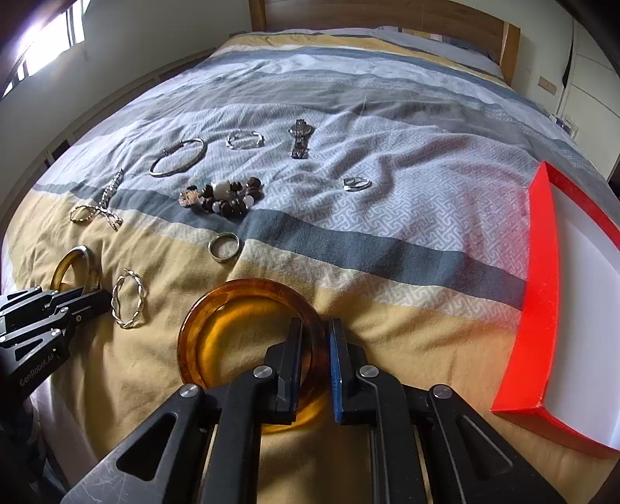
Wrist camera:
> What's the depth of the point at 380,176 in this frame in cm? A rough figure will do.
17 cm
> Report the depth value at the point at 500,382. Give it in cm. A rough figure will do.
8 cm
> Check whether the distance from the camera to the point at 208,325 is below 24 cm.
yes
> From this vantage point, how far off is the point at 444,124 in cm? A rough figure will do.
21 cm
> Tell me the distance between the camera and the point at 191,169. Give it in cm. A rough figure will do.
19 cm
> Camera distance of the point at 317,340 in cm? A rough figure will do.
10 cm
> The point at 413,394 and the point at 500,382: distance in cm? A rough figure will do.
6 cm
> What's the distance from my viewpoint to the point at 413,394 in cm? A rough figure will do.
7 cm
